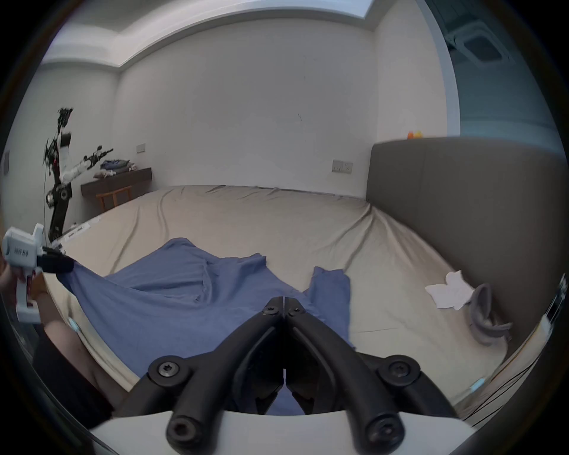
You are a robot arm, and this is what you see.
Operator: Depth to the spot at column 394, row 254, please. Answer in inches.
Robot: 20.3 in
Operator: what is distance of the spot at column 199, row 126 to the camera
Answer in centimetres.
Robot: 126.8 cm
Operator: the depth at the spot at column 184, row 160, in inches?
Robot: 55.4 in
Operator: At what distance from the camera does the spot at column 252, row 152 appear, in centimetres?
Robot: 135.7 cm
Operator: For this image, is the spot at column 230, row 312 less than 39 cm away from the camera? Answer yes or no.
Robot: Yes
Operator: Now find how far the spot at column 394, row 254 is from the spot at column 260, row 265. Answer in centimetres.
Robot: 46.2 cm
